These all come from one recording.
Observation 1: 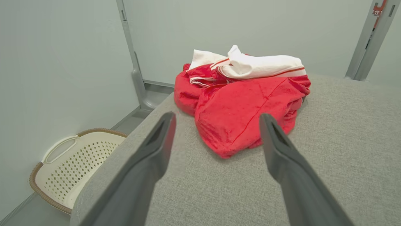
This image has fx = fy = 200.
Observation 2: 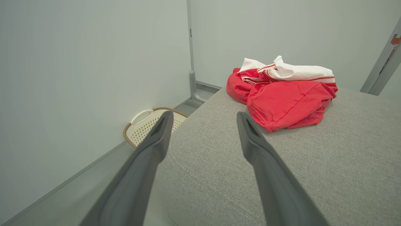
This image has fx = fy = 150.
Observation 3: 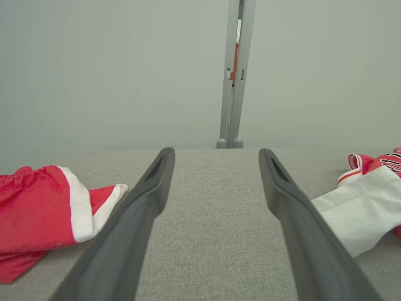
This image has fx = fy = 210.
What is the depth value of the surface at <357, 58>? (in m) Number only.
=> 0.663
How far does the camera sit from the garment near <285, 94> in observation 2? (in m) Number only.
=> 0.329
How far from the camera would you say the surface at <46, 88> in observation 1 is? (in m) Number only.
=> 0.531
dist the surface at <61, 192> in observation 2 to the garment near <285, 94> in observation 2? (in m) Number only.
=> 0.774
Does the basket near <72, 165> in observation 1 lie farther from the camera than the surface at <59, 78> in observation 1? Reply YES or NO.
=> YES
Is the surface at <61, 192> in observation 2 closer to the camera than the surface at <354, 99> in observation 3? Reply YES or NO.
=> YES
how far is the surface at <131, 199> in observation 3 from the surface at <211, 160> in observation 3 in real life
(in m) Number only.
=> 0.341
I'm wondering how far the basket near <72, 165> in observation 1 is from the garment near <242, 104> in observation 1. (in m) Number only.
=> 0.597
